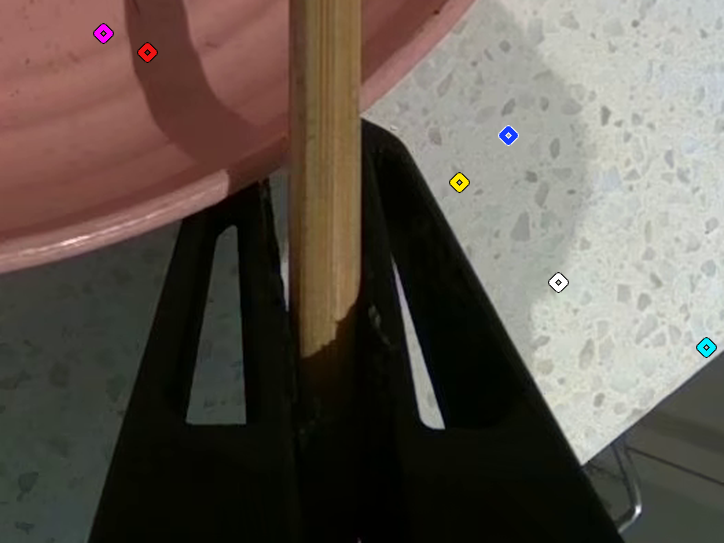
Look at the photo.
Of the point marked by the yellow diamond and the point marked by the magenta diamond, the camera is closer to the point marked by the magenta diamond.
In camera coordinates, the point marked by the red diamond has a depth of 11.7cm.
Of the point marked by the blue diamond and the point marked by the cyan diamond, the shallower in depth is the point marked by the blue diamond.
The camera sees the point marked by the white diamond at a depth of 16.6cm.
